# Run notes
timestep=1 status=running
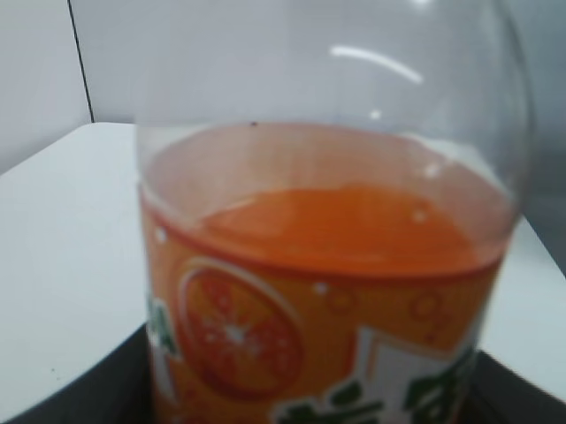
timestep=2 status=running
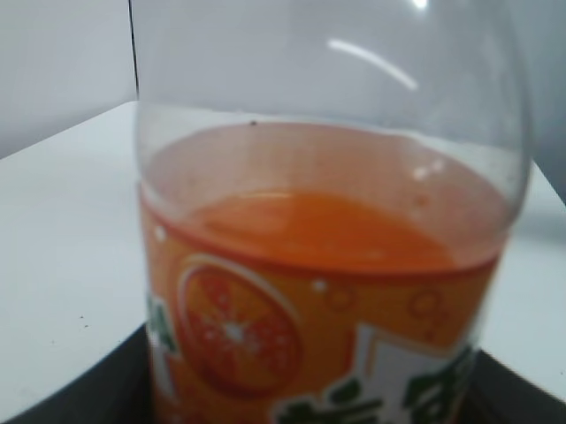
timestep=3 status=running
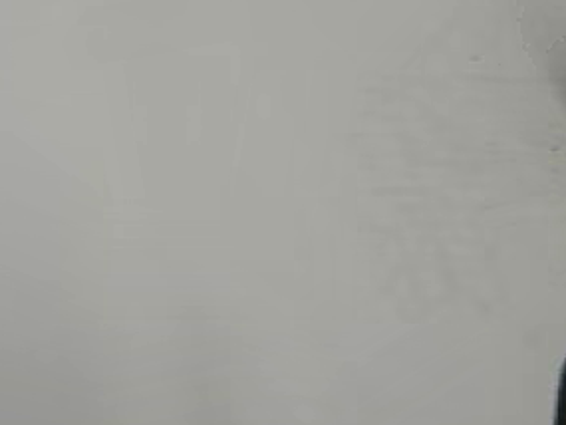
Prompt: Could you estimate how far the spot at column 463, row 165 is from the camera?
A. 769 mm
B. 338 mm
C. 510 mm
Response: C

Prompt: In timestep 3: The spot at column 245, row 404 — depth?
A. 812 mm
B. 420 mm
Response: B

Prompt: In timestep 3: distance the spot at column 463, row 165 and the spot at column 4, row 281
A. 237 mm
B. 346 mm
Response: A

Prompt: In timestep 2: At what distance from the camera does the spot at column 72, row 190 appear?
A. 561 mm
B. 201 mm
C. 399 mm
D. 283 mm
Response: C

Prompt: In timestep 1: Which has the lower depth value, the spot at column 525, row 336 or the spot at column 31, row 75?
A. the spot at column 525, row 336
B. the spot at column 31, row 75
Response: A

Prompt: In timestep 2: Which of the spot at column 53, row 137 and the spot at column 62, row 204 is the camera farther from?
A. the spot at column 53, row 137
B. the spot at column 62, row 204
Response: A

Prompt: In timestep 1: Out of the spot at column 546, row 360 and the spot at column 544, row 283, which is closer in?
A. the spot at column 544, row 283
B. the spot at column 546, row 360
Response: B

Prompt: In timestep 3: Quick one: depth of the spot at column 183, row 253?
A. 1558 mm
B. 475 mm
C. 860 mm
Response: B

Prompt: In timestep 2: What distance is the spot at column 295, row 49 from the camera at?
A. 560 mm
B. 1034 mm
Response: A

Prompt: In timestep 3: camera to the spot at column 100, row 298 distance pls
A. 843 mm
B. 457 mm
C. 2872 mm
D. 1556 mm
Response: B

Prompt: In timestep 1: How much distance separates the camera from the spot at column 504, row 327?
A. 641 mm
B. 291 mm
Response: B

